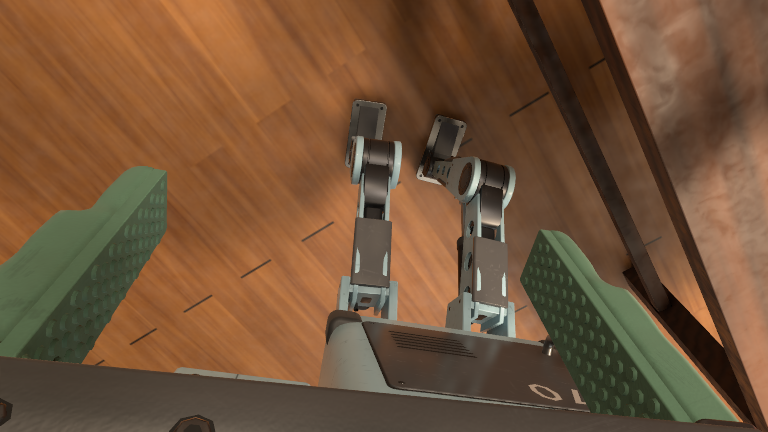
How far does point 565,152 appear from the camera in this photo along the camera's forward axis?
57.46 inches

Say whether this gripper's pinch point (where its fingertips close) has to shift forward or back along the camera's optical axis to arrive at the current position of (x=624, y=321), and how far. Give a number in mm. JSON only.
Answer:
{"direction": "back", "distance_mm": 35}

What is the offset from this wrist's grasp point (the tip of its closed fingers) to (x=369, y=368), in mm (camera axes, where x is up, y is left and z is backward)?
(-133, 5, -299)

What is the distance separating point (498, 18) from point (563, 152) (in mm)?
432

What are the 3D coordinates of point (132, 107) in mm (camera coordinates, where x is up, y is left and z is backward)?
(290, 673, -1339)

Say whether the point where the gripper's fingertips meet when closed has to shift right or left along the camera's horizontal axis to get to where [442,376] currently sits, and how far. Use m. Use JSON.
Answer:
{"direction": "right", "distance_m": 0.061}

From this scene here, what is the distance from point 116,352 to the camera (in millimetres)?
1709

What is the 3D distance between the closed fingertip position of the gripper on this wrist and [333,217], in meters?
1.373

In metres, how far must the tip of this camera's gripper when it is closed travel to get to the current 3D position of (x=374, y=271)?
0.680

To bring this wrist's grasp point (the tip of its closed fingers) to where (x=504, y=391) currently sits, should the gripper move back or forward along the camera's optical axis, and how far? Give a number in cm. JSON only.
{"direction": "forward", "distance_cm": 28.6}

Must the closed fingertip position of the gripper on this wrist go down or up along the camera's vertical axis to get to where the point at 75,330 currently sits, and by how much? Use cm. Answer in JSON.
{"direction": "down", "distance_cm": 1.7}

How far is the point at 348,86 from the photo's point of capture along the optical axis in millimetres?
1342

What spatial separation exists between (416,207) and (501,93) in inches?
16.09

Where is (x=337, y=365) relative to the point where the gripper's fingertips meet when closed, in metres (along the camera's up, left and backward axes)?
(-0.144, 0.038, -0.345)

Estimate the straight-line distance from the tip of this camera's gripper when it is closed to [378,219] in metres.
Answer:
0.724

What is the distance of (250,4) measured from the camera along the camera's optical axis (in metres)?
1.240

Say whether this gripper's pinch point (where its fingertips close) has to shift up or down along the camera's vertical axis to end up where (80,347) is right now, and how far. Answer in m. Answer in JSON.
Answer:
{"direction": "down", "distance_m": 0.021}

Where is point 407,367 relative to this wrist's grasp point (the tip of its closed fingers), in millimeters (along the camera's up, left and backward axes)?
(-135, -29, -308)

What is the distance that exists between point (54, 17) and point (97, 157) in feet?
1.197

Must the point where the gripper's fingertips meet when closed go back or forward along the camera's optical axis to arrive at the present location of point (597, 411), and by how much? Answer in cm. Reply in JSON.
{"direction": "back", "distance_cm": 3.8}
